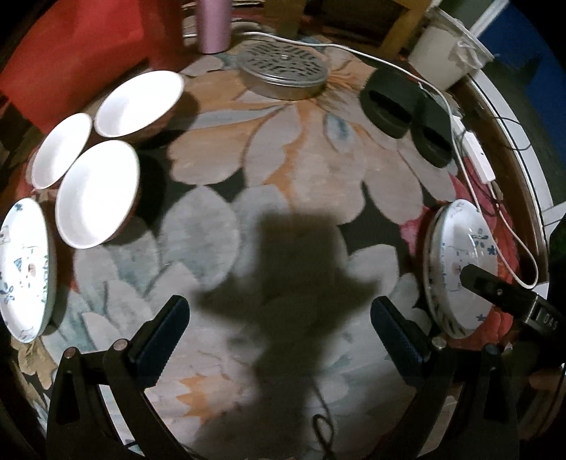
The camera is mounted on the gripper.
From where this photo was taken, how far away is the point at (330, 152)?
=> Roughly 0.255 m
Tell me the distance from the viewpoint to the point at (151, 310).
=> Roughly 0.174 m
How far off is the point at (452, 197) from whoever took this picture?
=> Roughly 0.294 m
